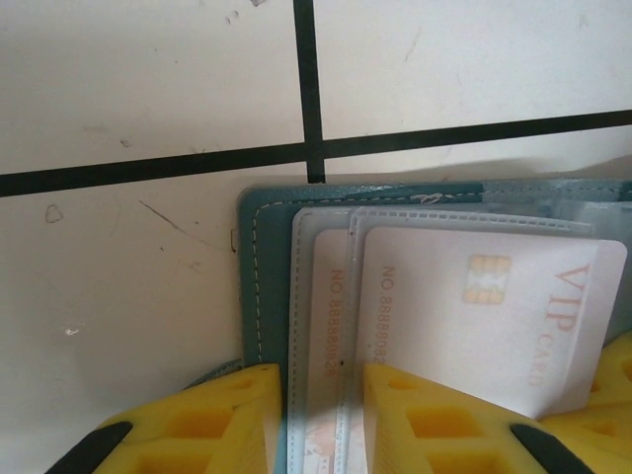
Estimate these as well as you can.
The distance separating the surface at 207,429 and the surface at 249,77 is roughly 67 mm.
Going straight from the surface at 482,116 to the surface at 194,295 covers 78 mm.
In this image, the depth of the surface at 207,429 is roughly 72 mm.
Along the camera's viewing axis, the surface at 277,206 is 82 mm out.
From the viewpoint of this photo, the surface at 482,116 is 91 mm away.
